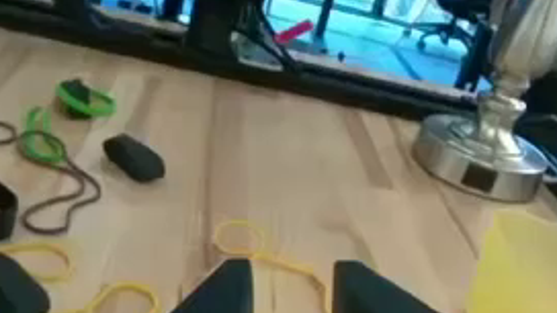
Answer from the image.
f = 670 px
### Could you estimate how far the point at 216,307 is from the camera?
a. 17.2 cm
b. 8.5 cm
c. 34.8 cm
b

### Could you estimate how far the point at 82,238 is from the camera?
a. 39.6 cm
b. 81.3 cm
a

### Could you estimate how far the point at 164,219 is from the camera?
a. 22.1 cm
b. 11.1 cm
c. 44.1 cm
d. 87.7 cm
c

